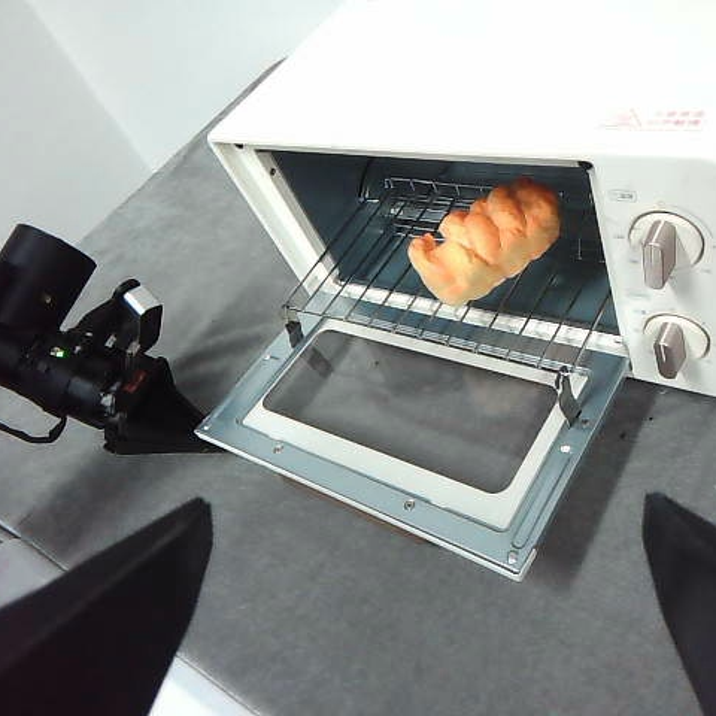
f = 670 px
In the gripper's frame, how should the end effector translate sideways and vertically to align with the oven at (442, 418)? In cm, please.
The sideways and vertical offset from the gripper's axis to the oven at (442, 418) is 1.2 centimeters right and 15.7 centimeters down.
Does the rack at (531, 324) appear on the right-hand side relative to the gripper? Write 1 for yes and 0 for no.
1
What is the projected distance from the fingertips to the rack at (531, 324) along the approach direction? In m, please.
0.347 meters along the approach axis.
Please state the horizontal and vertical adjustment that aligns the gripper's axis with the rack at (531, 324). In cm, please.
The gripper should go 7.4 centimeters right and 7.9 centimeters down.
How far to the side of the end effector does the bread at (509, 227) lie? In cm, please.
That's 5.4 centimeters right.
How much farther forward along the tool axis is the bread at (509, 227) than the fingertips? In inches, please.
That'd be 13.3 inches.
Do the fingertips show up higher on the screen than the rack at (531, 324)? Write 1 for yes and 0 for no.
0.
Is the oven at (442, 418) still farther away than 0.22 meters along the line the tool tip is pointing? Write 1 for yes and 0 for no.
1
